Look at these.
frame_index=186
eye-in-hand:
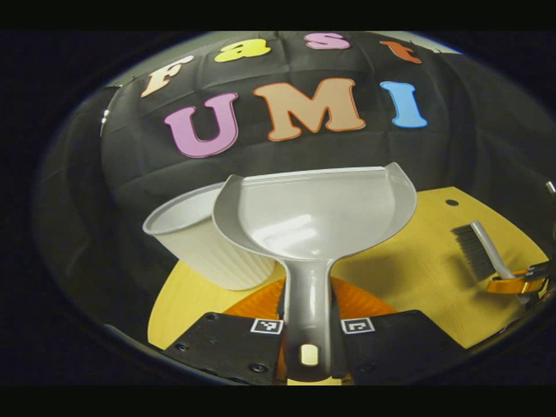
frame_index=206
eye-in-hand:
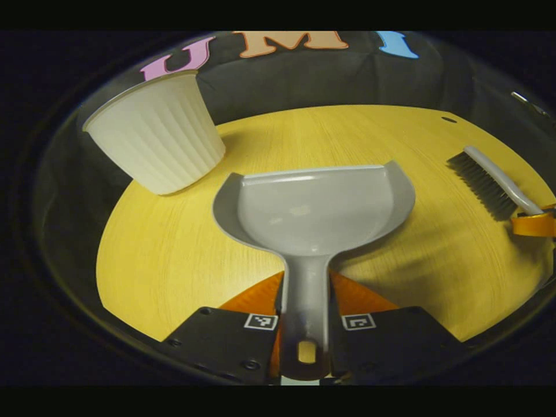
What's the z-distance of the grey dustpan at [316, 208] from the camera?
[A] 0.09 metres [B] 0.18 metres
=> [B] 0.18 metres
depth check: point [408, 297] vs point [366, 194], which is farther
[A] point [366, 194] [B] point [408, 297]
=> [A] point [366, 194]
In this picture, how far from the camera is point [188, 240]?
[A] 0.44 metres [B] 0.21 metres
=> [B] 0.21 metres
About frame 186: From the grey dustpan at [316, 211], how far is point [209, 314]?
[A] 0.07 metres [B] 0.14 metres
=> [B] 0.14 metres
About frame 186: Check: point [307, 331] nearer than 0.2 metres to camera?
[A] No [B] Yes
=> [B] Yes
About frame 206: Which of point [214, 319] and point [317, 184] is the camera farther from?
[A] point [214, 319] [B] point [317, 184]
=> [B] point [317, 184]
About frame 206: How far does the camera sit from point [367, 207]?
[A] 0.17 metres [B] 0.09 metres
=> [A] 0.17 metres
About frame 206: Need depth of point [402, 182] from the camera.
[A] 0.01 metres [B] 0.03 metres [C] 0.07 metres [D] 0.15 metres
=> [D] 0.15 metres
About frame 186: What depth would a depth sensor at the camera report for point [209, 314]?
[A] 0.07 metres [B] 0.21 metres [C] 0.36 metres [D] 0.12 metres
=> [A] 0.07 metres
